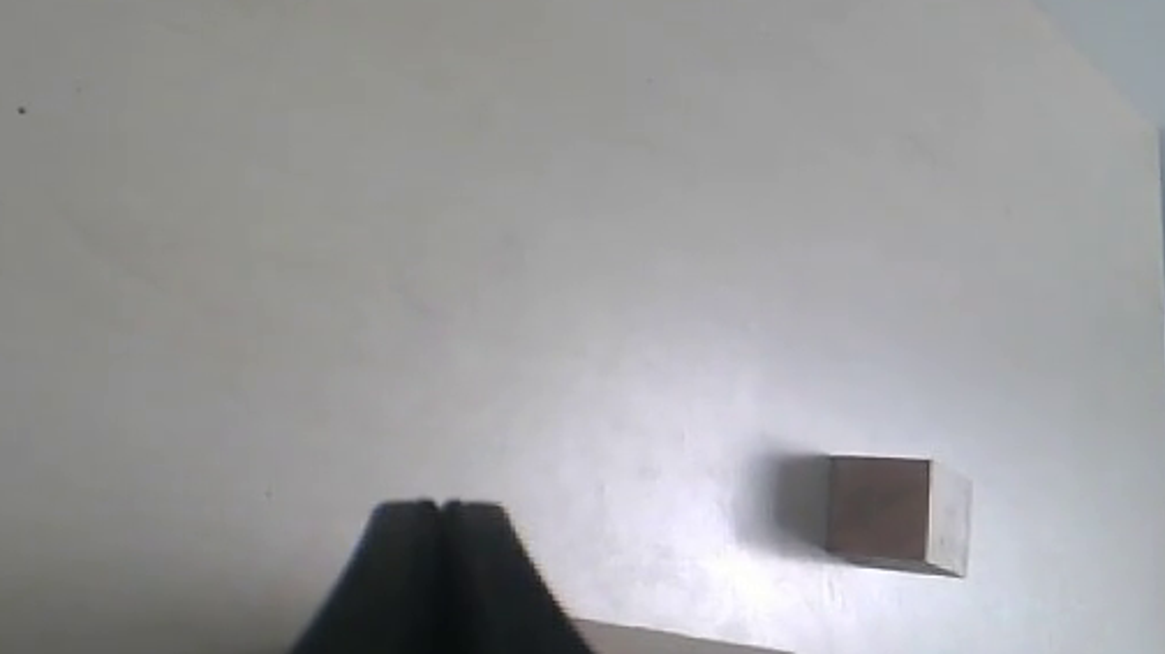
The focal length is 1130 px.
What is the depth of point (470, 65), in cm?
32.0
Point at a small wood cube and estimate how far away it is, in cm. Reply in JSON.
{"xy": [900, 509], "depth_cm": 43.9}
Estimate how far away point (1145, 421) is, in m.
0.83
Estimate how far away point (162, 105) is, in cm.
24.5
